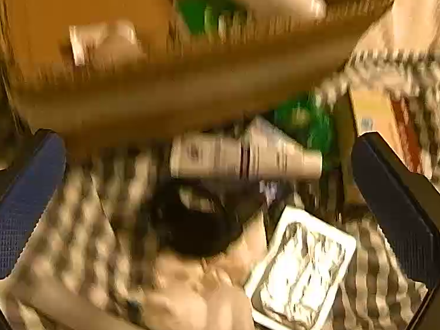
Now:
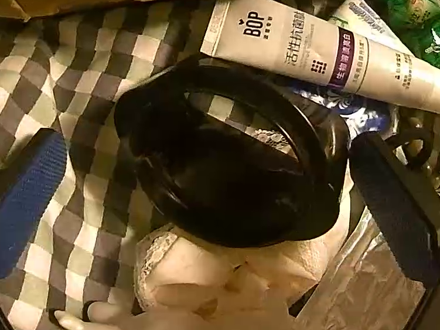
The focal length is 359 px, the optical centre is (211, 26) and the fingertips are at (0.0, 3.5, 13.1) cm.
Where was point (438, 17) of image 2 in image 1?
[314, 121]
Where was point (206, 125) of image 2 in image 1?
[182, 207]
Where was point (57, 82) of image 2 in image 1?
[97, 188]
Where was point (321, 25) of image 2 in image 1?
[230, 149]
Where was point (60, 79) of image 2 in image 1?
[98, 186]
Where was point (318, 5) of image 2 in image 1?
[237, 131]
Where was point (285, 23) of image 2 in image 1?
[210, 151]
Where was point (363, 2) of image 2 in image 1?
[266, 121]
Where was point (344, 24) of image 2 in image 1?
[250, 141]
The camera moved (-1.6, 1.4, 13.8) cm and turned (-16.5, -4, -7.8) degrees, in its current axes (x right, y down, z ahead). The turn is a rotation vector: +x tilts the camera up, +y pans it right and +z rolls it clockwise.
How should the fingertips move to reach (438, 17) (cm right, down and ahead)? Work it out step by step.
In image 1: (314, 121)
Lens distortion: too large to triangulate
Depth by eye ≈ 16.5 cm
Right of the camera ≈ 12.2 cm
Down from the camera ≈ -0.5 cm
From the fingertips = (right, down, depth) - fingertips = (12.2, -0.5, 16.5) - (0.0, 3.5, 13.1) = (12.2, -4.0, 3.4) cm
If I closed now, would that point be between the fingertips? no
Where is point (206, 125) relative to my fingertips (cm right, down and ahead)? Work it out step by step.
In image 1: (182, 207)
Lens distortion: too large to triangulate
Depth by eye ≈ 10.9 cm
Right of the camera = (x - centre x) * depth / focal length = (206 - 211) * 10.9 / 359 = -0.2 cm
Down from the camera = (y - centre y) * depth / focal length = (125 - 26) * 10.9 / 359 = 3.0 cm
From the fingertips = (right, down, depth) - fingertips = (-0.2, 3.0, 10.9) - (0.0, 3.5, 13.1) = (-0.2, -0.5, -2.2) cm
If I closed now, would that point be between the fingertips? yes
